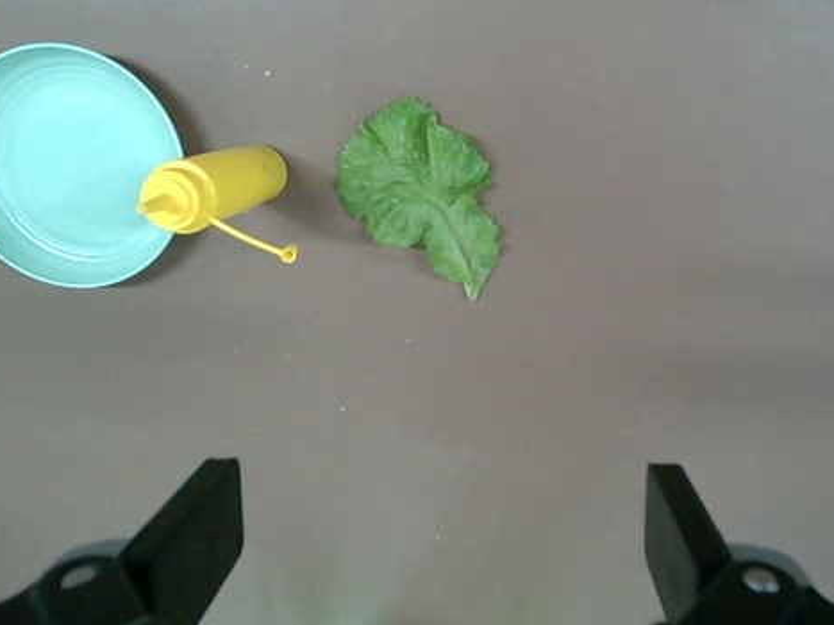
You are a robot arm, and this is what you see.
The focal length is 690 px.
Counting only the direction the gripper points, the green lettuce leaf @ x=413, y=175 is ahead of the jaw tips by 401 millimeters.
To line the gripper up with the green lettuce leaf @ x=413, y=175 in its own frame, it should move 51 millimeters left and 56 millimeters up.
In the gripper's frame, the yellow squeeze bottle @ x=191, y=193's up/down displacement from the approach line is 50 millimeters up.
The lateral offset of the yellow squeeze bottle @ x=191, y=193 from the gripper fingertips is 175 millimeters left.
